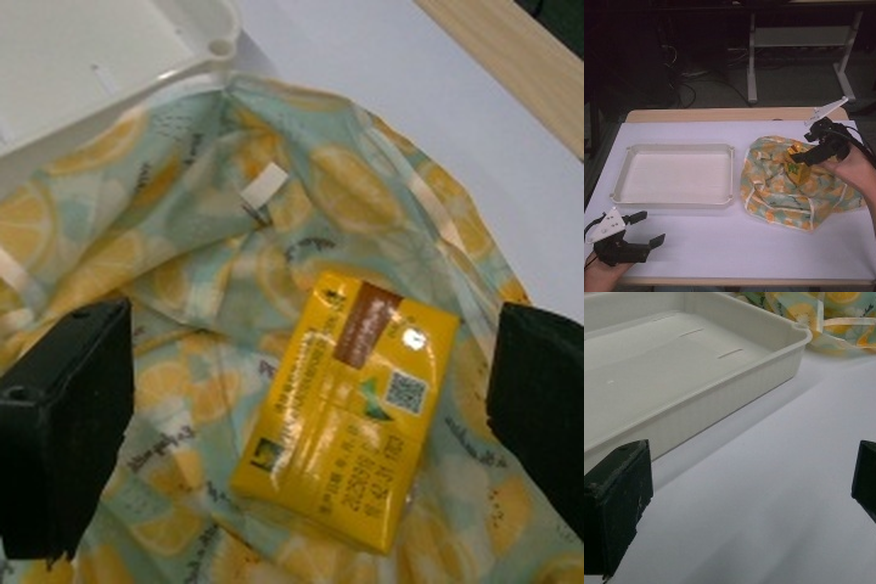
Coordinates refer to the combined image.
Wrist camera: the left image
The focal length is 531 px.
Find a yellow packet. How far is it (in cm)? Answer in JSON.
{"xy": [349, 402], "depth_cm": 13.2}
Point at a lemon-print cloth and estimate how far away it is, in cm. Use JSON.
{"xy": [208, 244], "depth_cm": 23.6}
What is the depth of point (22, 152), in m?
0.24
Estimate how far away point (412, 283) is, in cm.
23.5
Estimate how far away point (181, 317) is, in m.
0.23
